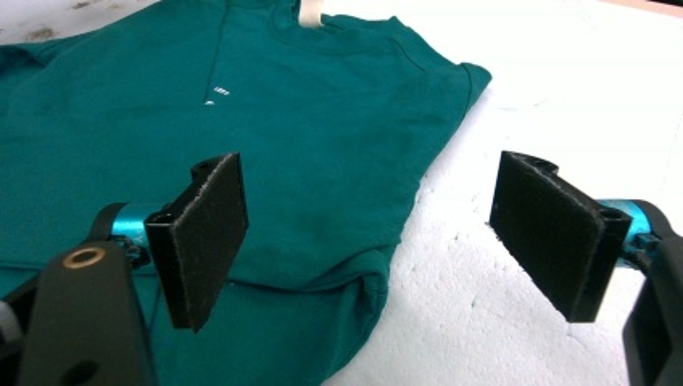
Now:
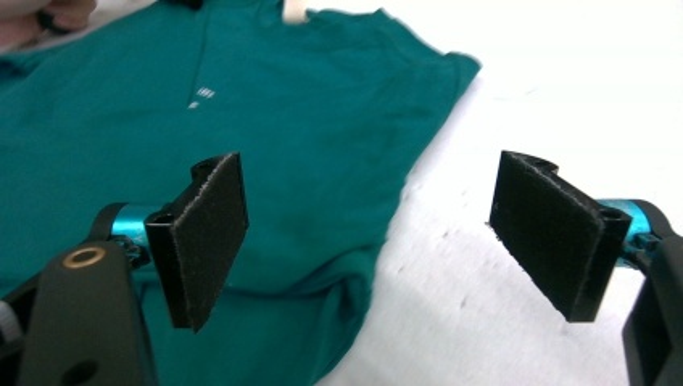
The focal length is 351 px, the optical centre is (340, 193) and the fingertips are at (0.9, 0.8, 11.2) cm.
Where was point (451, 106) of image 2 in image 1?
[463, 114]
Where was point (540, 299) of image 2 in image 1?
[547, 301]
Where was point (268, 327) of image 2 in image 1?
[284, 322]
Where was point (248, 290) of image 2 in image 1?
[267, 285]
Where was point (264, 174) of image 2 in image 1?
[281, 173]
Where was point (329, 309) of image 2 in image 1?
[345, 306]
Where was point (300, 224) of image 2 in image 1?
[317, 222]
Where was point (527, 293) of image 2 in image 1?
[535, 294]
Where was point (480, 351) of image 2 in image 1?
[490, 349]
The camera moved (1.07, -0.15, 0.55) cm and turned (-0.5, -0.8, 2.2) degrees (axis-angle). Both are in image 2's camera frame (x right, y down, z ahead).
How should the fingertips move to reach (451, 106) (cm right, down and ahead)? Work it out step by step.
In image 1: (463, 114)
Lens distortion: small
Without the rotation = (463, 114) rotated by (0.5, 0.8, -2.2) degrees = (466, 106)
Parallax in x = 466 - 451 = 15 px
Pixels from centre = 466 - 340 = 126 px
Depth = (focal length * move right - pixels from centre * move ahead) / parallax = (351 * 1.07 - 126 * 0.55) / 15 = (375.57 - 69.3) / 15 = 306.27 / 15 = 20.4 cm
Right of the camera = (x - centre x) * depth / focal length = (451 - 340) * 20.4 / 351 = 6.5 cm
Down from the camera = (y - centre y) * depth / focal length = (106 - 193) * 20.4 / 351 = -5.1 cm
Offset = (right, down, depth) - fingertips = (6.5, -5.1, 20.4) - (0.9, 0.8, 11.2) = (5.6, -5.9, 9.2) cm
Would closing now pinch that exact spot? no
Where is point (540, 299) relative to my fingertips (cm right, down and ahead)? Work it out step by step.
In image 1: (547, 301)
Lens distortion: small
Without the rotation = (547, 301) rotated by (0.5, 0.8, -2.2) degrees = (557, 290)
Parallax in x = 557 - 540 = 17 px
Pixels from centre = 557 - 340 = 217 px
Depth = (focal length * move right - pixels from centre * move ahead) / parallax = (351 * 1.07 - 217 * 0.55) / 17 = (375.57 - 119.35) / 17 = 256.22 / 17 = 15.1 cm
Right of the camera = (x - centre x) * depth / focal length = (540 - 340) * 15.1 / 351 = 8.6 cm
Down from the camera = (y - centre y) * depth / focal length = (299 - 193) * 15.1 / 351 = 4.6 cm
Offset = (right, down, depth) - fingertips = (8.6, 4.6, 15.1) - (0.9, 0.8, 11.2) = (7.7, 3.8, 3.9) cm
Would closing now pinch that exact spot? no
